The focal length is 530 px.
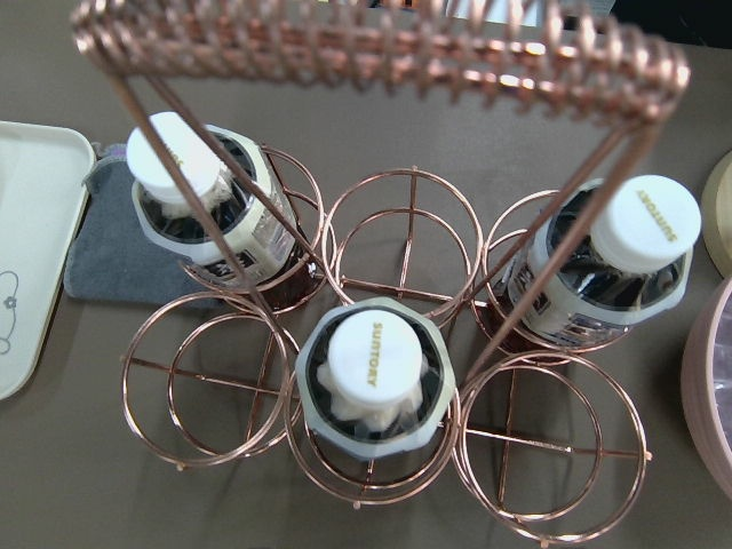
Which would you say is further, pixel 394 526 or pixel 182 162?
pixel 394 526

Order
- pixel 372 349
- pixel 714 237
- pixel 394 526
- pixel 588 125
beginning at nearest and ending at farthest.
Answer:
1. pixel 372 349
2. pixel 394 526
3. pixel 714 237
4. pixel 588 125

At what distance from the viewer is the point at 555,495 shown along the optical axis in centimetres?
35.0

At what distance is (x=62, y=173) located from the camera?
431 mm

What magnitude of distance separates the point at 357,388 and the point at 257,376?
228mm

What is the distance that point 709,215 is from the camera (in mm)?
389

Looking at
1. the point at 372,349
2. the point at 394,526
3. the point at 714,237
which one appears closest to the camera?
the point at 372,349

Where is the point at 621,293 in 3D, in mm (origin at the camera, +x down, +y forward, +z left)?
(8, 199, -96)

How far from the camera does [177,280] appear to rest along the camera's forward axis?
392 mm

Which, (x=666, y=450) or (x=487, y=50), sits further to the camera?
(x=666, y=450)

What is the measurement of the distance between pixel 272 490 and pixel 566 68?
1.127 feet

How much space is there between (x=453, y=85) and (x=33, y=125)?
1.499ft

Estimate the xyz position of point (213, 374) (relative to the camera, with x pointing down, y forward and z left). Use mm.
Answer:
(74, 385, 112)

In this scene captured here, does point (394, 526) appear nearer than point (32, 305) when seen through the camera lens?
Yes

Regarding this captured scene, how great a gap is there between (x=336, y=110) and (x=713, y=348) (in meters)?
0.313

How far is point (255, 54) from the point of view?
8.9 centimetres

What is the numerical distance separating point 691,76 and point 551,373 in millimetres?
291

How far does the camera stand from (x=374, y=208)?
0.411 meters

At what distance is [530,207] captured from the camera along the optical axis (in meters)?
0.404

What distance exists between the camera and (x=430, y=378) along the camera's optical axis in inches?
7.91

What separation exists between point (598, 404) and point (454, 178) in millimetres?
194

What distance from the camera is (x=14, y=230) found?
0.420 meters

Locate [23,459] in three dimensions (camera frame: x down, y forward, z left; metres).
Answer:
(0.133, 0.374, 0.245)
